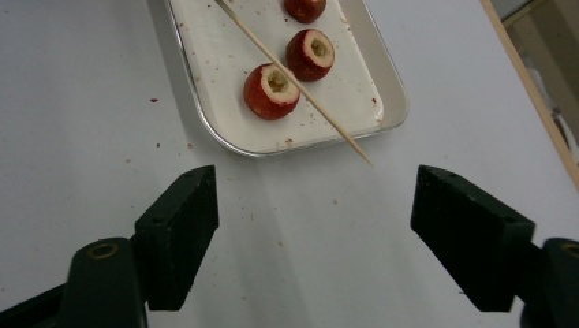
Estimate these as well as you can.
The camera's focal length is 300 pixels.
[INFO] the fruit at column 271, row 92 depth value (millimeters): 158
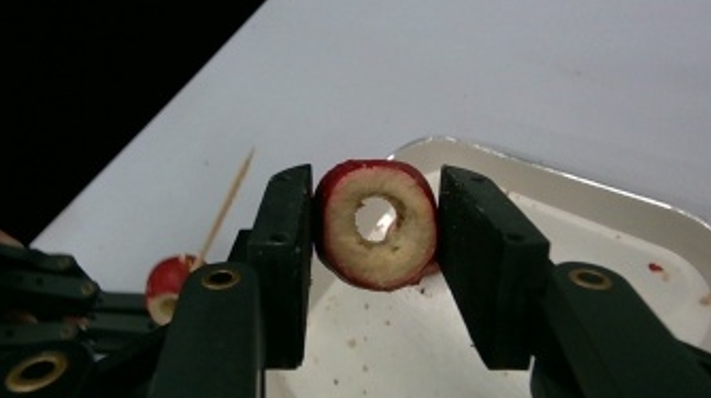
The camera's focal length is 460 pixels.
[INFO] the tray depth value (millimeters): 186
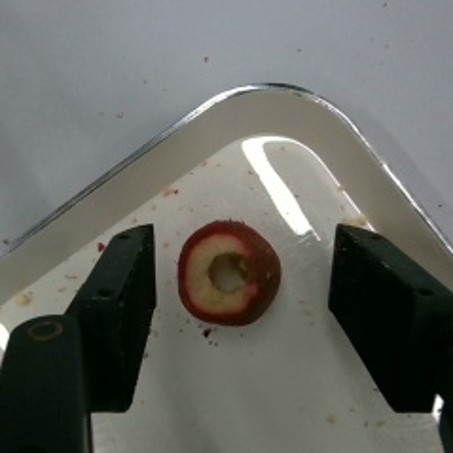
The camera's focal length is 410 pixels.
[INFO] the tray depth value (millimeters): 122
